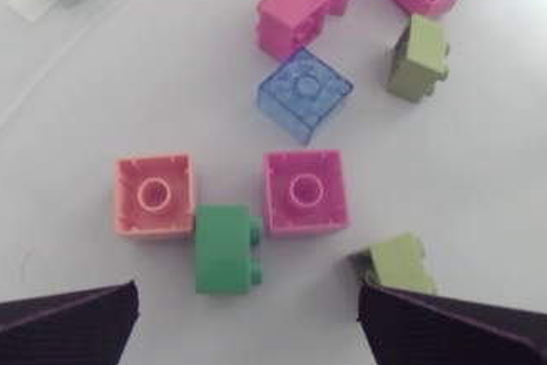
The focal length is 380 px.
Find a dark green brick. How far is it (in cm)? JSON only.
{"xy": [226, 250], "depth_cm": 13.1}
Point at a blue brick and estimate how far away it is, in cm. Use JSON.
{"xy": [303, 94], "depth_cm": 16.0}
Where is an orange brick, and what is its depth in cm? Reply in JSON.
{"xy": [153, 195], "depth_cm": 15.1}
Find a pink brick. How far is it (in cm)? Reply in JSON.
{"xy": [306, 191], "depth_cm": 15.1}
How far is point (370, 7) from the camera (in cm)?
19.5
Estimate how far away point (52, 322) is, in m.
0.06
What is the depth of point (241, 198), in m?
0.17
